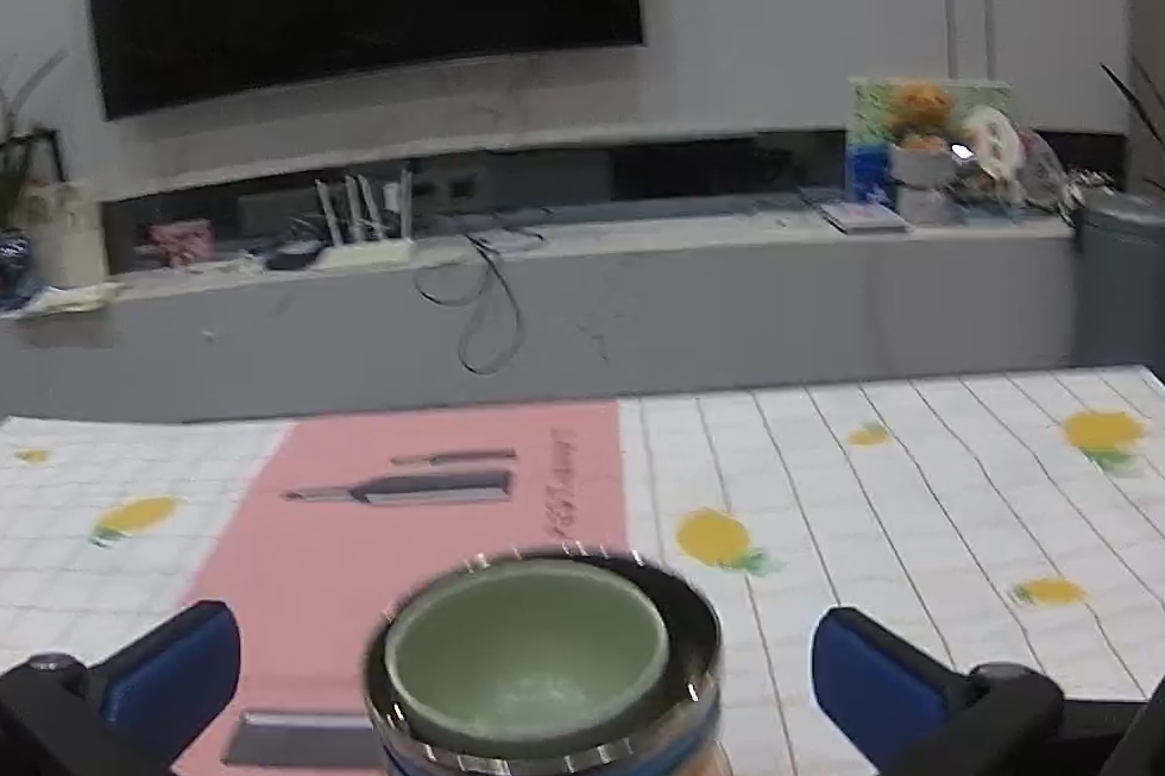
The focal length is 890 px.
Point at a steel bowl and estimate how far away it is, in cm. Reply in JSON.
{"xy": [685, 696], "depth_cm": 26.2}
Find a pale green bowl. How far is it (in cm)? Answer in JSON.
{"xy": [520, 648], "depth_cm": 32.1}
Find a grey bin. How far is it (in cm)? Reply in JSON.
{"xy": [1134, 245], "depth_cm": 135.3}
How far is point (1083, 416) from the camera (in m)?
0.640
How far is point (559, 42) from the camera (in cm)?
165.7
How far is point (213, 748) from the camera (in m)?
0.411
